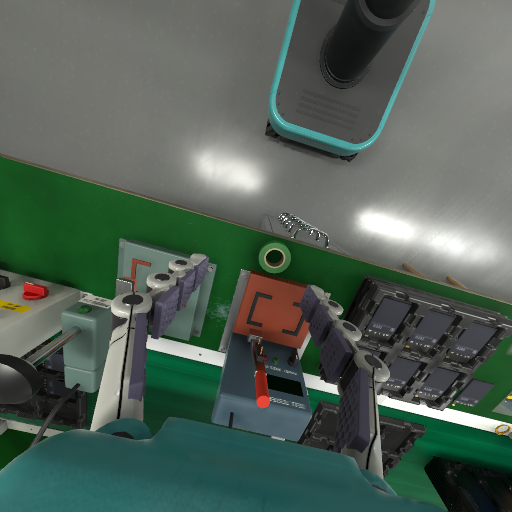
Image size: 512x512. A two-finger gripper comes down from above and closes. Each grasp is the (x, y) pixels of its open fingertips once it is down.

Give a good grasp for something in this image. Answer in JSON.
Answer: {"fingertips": [[254, 259], [294, 251]]}

